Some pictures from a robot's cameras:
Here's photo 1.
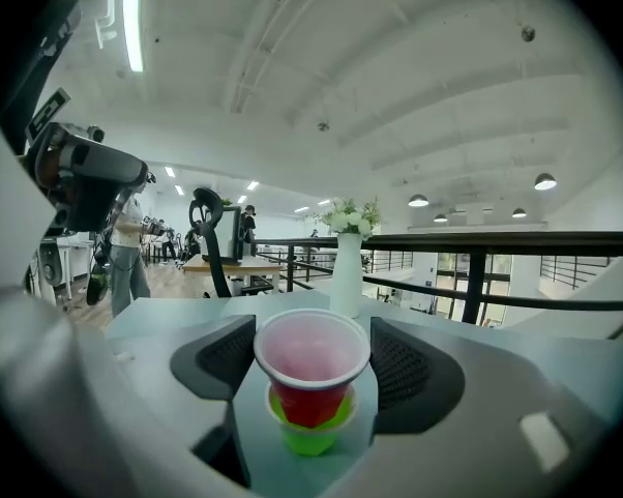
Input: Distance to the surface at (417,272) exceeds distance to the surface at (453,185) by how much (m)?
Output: around 2.22 metres
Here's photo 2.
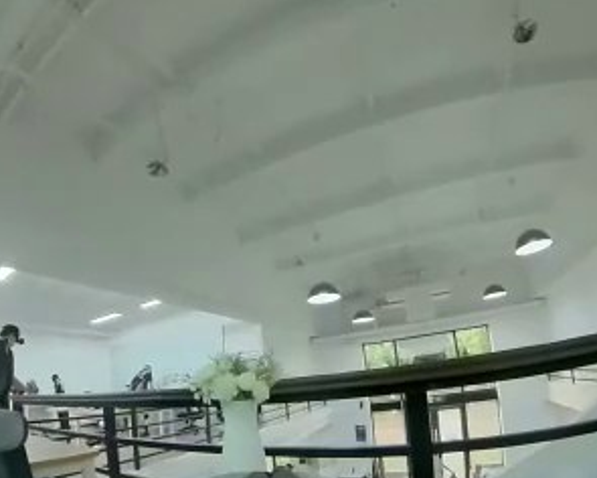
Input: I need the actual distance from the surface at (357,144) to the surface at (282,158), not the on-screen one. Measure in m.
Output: around 0.90 metres
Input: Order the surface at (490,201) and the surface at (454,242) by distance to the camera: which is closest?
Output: the surface at (490,201)
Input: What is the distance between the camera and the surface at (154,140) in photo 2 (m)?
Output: around 3.16 metres
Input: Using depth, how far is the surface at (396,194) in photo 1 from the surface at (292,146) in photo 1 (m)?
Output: around 4.34 metres
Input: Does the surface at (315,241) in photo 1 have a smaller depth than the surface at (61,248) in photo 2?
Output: yes
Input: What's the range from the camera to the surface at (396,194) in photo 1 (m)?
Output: around 5.33 metres
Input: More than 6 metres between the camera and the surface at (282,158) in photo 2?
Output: no
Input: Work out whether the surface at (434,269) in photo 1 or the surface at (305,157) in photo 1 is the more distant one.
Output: the surface at (434,269) in photo 1
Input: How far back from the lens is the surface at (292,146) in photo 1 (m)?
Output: around 3.04 metres
